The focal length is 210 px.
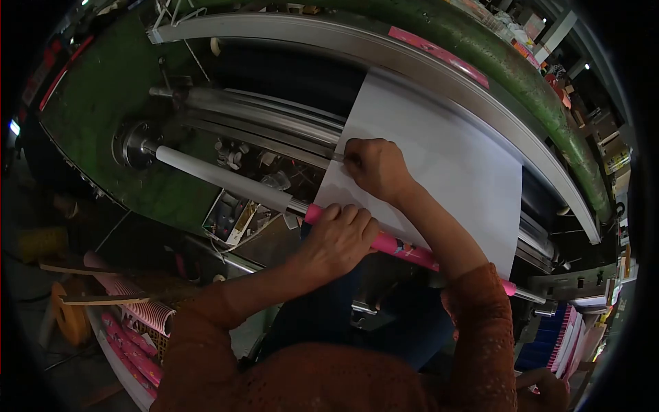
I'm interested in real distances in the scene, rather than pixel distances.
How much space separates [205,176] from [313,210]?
0.189 metres

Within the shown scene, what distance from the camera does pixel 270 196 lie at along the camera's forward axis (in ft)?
0.975

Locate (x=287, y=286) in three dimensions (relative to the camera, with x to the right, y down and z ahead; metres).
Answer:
(-0.048, 0.103, 0.267)

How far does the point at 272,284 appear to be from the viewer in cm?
27.8

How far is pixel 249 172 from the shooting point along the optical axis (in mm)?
964

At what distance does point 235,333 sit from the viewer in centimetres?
101.2

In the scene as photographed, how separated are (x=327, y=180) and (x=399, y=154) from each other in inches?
4.79

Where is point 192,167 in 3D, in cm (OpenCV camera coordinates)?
(-22.5, -7.3, 30.6)

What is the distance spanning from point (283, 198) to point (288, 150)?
0.102 metres

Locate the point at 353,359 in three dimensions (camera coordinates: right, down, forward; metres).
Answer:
(0.044, 0.213, 0.244)

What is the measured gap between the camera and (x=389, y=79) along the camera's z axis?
14.04 inches

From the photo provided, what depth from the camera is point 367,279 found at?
0.889 metres

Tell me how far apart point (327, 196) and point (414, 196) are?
0.460 ft

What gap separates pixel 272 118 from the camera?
363 millimetres

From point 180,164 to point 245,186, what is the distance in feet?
0.464

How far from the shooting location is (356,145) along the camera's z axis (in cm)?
28.5

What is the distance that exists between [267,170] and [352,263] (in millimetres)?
817

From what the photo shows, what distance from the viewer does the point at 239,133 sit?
357mm
